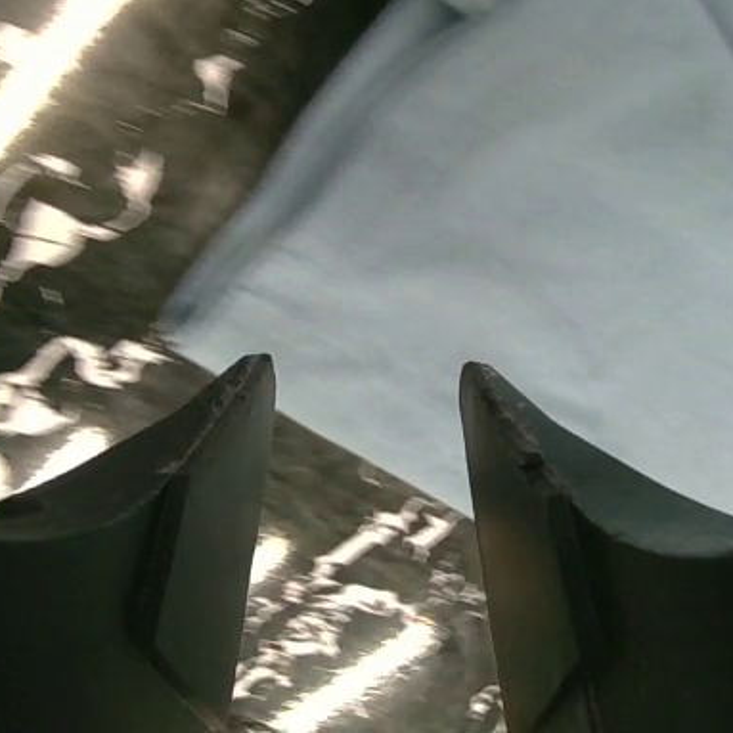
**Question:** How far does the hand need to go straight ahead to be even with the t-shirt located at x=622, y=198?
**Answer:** 0.059m

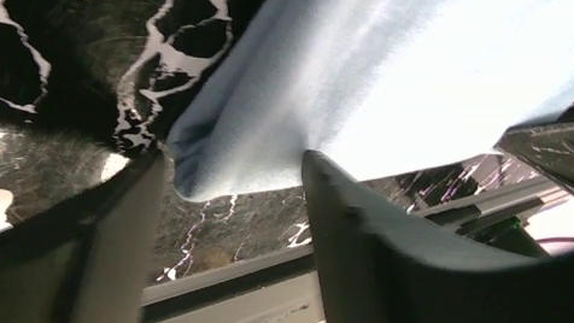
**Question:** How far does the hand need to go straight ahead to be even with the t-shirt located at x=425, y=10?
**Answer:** 0.031m

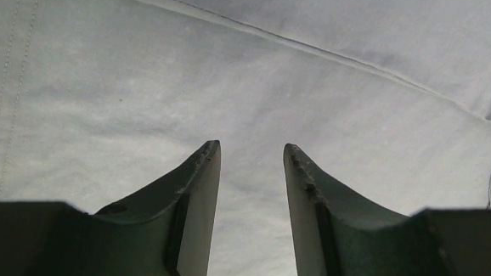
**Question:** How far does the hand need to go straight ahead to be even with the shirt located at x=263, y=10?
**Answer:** 0.065m

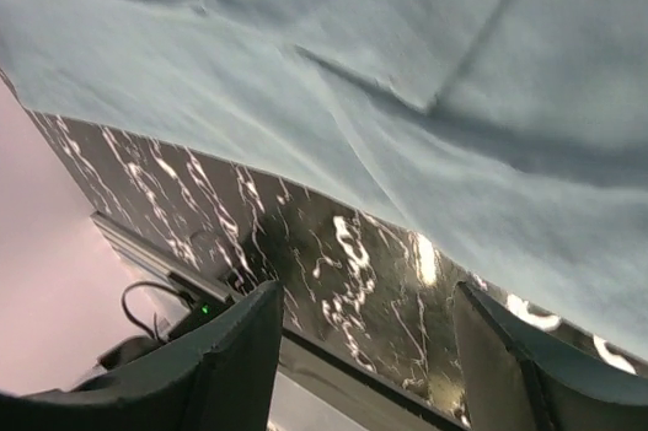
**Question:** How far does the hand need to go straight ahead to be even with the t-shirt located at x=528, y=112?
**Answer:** 0.052m

